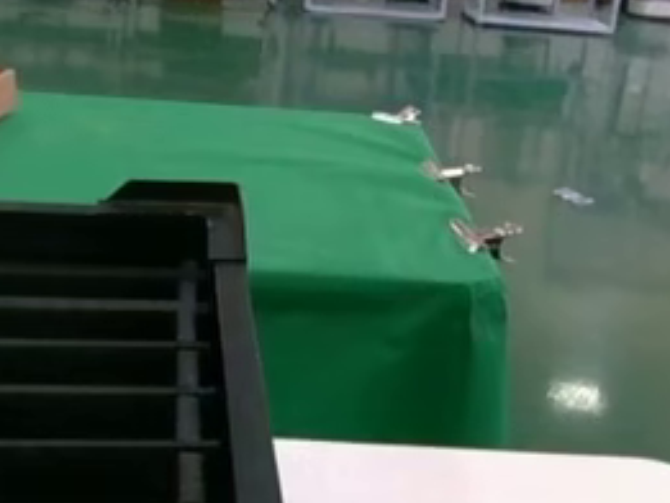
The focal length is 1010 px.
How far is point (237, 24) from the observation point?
5.598m

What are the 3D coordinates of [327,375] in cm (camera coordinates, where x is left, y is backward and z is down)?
(0.8, -94.8, 11.5)

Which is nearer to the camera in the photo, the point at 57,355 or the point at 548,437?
the point at 57,355

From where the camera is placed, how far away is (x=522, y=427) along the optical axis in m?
2.144

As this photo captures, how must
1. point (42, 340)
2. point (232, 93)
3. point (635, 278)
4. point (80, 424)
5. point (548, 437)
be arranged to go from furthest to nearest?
point (232, 93) → point (635, 278) → point (548, 437) → point (42, 340) → point (80, 424)

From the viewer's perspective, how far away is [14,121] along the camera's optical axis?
125.9 cm

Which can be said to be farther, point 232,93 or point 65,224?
point 232,93

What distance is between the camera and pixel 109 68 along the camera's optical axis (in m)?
4.434

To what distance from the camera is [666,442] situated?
214.8 centimetres

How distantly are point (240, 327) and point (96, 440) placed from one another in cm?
7.8

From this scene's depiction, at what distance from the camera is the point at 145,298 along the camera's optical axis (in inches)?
19.85

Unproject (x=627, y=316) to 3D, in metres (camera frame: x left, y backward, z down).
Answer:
(-0.758, -2.684, 0.167)

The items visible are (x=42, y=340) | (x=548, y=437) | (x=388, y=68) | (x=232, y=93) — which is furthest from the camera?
(x=388, y=68)

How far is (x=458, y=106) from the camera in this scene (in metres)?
4.413

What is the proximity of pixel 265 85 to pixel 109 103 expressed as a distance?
9.830 ft

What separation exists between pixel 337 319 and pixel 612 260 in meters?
2.246

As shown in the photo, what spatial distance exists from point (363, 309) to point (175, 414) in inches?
21.21

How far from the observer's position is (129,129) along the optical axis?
1.288 meters

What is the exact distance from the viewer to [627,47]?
5.936 m

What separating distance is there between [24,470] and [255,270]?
1.830ft

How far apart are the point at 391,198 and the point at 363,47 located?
4.330m

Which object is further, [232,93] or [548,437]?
[232,93]

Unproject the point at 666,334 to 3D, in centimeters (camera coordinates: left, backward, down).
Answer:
(-83.4, -261.3, 20.8)
